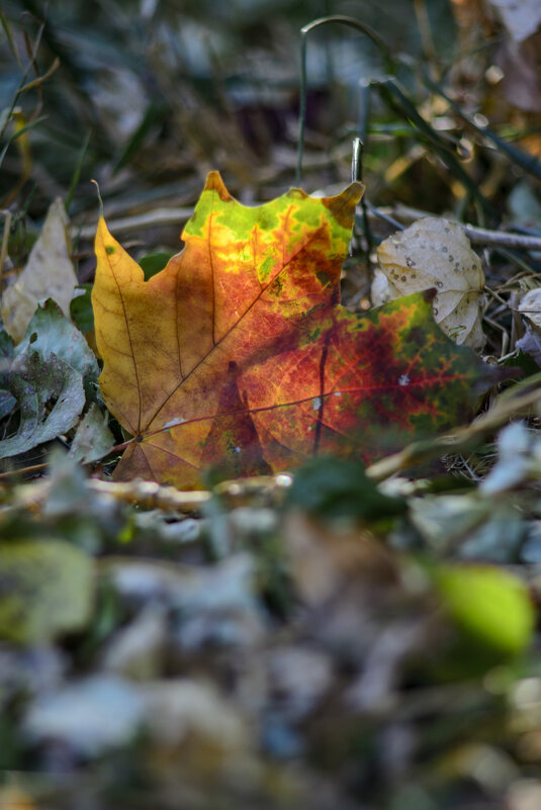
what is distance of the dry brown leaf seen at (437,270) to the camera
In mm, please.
about 345 millimeters

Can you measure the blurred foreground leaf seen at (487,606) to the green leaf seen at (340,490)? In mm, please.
about 47 millimeters

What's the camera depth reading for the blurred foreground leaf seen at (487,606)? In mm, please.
about 220 millimeters

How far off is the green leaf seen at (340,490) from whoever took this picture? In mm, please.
about 251 millimeters

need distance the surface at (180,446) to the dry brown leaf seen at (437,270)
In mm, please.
about 102 millimeters

